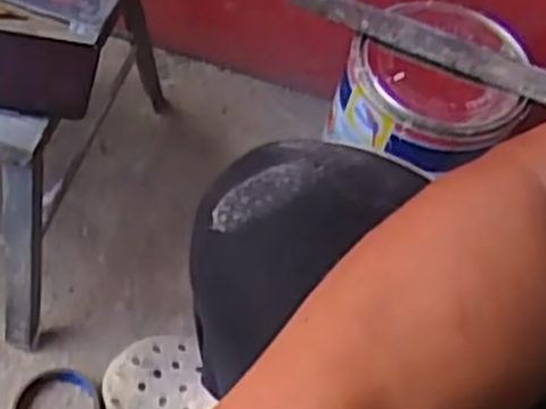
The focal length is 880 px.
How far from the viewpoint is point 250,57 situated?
1.107m

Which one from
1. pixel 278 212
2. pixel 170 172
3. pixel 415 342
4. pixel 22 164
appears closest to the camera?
pixel 415 342

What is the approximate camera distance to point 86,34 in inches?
28.90

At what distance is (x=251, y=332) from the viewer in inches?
16.31

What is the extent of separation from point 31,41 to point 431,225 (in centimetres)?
44.5

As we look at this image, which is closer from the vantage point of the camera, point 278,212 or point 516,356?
point 516,356

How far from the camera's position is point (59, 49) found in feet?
2.259

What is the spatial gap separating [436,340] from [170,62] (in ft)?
2.660

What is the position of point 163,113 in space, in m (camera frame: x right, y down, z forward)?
(-0.130, -0.108, 1.025)

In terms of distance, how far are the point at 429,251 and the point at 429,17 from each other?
57.9cm

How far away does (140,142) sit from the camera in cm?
99.9

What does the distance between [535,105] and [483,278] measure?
52.7 centimetres

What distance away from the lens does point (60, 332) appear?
0.842 metres

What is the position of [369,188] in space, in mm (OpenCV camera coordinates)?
(43, -8, 416)

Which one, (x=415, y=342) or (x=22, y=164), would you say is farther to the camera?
(x=22, y=164)

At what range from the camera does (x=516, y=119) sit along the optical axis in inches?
32.49

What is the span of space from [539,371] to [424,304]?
5.6 cm

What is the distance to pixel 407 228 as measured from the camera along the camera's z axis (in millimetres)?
361

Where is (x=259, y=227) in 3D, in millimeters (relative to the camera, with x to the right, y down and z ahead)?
(-7, 10, 400)

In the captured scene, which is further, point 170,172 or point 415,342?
point 170,172

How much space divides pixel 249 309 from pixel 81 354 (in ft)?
1.508

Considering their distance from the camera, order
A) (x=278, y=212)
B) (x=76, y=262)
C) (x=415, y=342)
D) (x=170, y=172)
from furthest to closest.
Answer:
(x=170, y=172), (x=76, y=262), (x=278, y=212), (x=415, y=342)

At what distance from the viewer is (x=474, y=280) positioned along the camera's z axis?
0.338m
